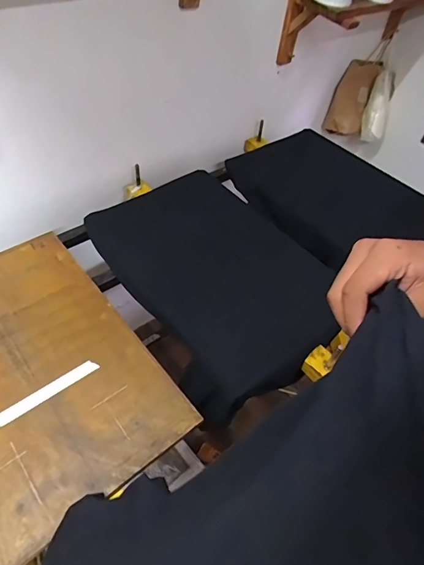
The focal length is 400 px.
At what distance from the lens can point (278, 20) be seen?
1087 millimetres

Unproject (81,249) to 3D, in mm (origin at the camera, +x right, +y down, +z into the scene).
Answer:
(-337, -86, 1026)

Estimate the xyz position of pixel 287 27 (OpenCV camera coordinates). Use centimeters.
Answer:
(21.0, -71.3, 111.2)

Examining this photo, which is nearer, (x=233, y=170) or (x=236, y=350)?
(x=236, y=350)

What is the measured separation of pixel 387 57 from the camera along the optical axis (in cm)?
141.3

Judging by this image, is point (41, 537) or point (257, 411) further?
point (257, 411)

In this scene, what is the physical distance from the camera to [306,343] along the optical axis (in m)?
0.878

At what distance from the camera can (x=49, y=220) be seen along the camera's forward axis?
1071 mm

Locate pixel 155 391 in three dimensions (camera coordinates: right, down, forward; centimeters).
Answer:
(-10.6, 20.5, 75.1)

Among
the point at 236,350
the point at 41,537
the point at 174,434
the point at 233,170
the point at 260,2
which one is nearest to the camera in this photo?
the point at 41,537

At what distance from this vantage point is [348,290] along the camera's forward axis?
0.316 m

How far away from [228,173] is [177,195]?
0.193 metres

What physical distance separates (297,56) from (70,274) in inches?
35.36

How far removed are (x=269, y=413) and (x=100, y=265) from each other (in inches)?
32.98

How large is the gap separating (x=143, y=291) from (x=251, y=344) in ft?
0.941

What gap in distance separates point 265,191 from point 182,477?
95.3 centimetres

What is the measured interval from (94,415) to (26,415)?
0.118m

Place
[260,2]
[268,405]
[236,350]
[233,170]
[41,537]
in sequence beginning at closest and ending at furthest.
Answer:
[41,537] < [236,350] < [260,2] < [233,170] < [268,405]

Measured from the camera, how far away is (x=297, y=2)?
1.028 m

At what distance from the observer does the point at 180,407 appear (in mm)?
738

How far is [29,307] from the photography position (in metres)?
0.851

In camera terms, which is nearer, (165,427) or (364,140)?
(165,427)

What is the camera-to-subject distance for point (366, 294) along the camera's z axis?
31.3 cm
